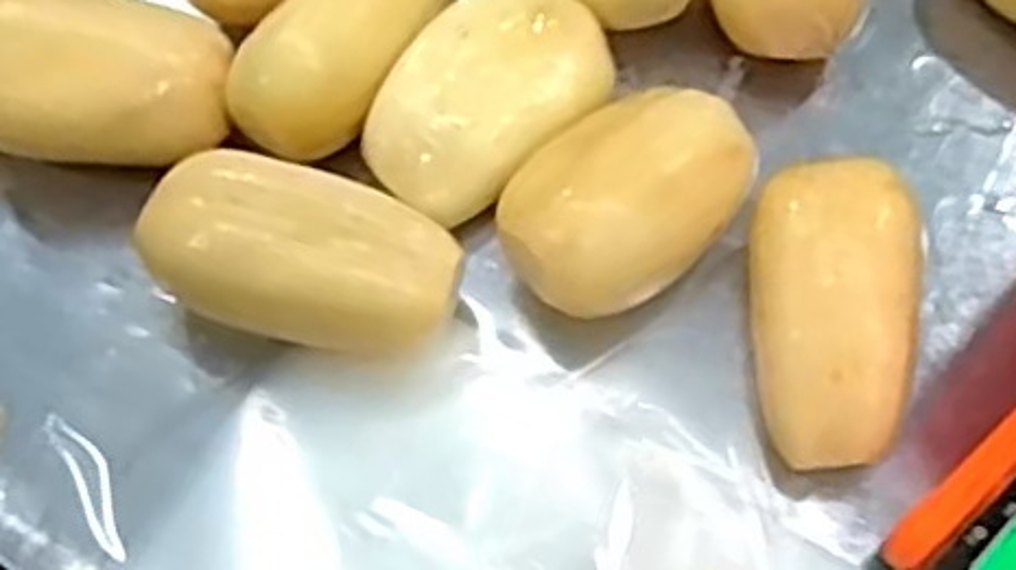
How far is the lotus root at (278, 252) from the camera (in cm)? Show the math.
Edge pixels: (136, 220), (456, 305)
Physical span ≈ 15.6 cm
Span in the image = √((456 − 136)² + (305 − 220)²) = 331 px
Focal length ≈ 1280 px
Distance = focal length × physical span / span in the image = 1280 × 15.6 / 331 = 60.3 cm
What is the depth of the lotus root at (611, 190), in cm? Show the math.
Edge pixels: (519, 279), (740, 117)
Physical span ≈ 13.1 cm
Span in the image = √((740 − 519)² + (279 − 117)²) = 274 px
Distance = focal length × physical span / span in the image = 1280 × 13.1 / 274 = 61.2 cm
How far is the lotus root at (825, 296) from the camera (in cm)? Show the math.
Edge pixels: (834, 158), (834, 474)
Physical span ≈ 14.4 cm
Span in the image = 474 − 158 = 316 px
Distance = focal length × physical span / span in the image = 1280 × 14.4 / 316 = 58.3 cm
